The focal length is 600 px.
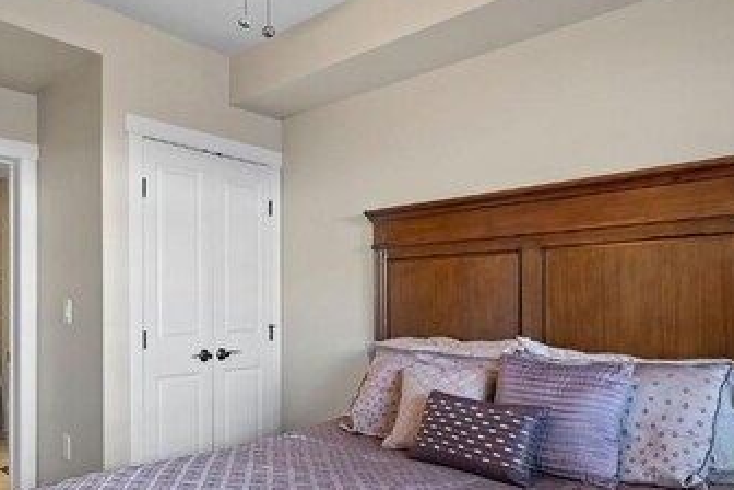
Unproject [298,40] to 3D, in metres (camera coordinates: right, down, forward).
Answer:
(-0.38, -1.02, 3.24)

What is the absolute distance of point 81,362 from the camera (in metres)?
2.85

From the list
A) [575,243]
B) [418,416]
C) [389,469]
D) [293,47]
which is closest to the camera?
[389,469]

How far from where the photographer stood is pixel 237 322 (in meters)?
3.46

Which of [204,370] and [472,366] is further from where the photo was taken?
[204,370]

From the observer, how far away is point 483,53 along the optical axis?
3.13 meters

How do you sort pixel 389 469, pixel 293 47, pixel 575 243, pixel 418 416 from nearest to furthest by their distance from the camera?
1. pixel 389 469
2. pixel 418 416
3. pixel 575 243
4. pixel 293 47

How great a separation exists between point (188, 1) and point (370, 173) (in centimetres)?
126

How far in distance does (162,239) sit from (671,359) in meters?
2.32

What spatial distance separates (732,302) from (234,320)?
89.9 inches

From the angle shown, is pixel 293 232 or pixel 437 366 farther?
pixel 293 232

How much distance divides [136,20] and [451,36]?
1.52 m

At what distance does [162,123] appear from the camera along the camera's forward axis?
3116mm

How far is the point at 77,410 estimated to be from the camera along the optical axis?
9.37 ft

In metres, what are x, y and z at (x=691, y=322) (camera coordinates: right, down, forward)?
(1.15, 0.31, 2.48)

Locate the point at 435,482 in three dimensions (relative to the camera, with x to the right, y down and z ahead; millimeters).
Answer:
(205, 737, 1859)

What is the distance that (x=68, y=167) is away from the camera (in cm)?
307

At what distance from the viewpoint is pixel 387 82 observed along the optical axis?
337cm

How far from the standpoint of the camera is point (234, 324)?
344cm

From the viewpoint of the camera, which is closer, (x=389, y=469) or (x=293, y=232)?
(x=389, y=469)

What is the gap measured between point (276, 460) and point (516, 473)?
0.77 metres

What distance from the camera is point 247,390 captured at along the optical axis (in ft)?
11.4

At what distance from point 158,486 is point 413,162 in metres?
2.17
